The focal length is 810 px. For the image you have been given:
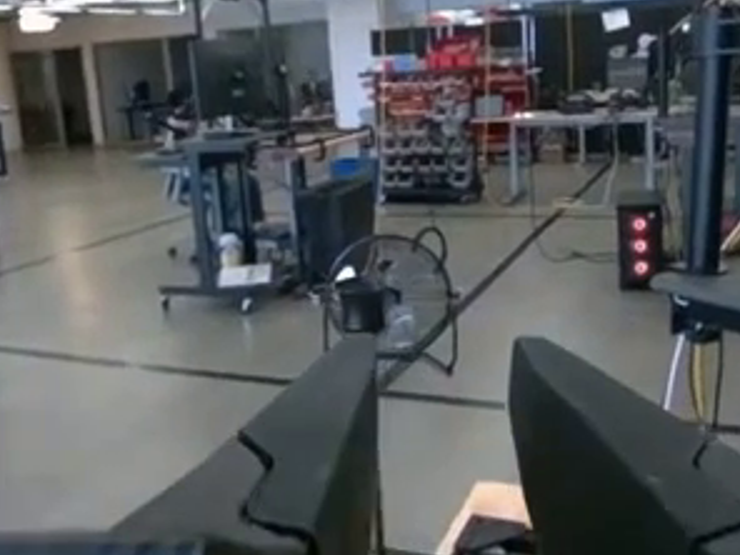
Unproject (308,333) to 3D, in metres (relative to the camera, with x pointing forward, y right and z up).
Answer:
(3.782, -0.283, -0.255)

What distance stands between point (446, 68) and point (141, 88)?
2.08 meters

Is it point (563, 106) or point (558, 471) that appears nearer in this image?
point (558, 471)

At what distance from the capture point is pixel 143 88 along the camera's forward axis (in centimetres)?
546.6

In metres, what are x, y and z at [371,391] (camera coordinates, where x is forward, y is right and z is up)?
(0.093, 0.000, -0.013)

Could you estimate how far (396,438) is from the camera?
285.2 cm

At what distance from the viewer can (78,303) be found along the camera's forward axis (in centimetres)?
444.1

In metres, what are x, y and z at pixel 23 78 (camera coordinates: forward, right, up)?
(5.659, -2.456, 1.413)

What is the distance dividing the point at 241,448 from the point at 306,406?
1.1 centimetres

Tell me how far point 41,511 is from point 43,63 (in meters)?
4.05

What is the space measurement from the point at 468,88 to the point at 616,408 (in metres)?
5.62

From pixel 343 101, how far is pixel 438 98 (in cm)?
65.2

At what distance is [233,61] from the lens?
4546 mm

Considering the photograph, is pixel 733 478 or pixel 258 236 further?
pixel 258 236

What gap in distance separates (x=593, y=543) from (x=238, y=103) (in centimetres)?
462.2

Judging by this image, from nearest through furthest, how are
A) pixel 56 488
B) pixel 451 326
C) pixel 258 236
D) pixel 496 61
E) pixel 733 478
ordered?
1. pixel 733 478
2. pixel 56 488
3. pixel 451 326
4. pixel 258 236
5. pixel 496 61

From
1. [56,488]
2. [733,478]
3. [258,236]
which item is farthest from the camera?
[258,236]

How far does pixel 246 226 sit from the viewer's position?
4253mm

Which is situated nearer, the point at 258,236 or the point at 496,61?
the point at 258,236

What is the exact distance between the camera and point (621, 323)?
3.68 meters

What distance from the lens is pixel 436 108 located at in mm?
5528

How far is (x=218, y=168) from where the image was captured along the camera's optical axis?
13.635ft

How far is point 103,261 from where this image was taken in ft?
17.04
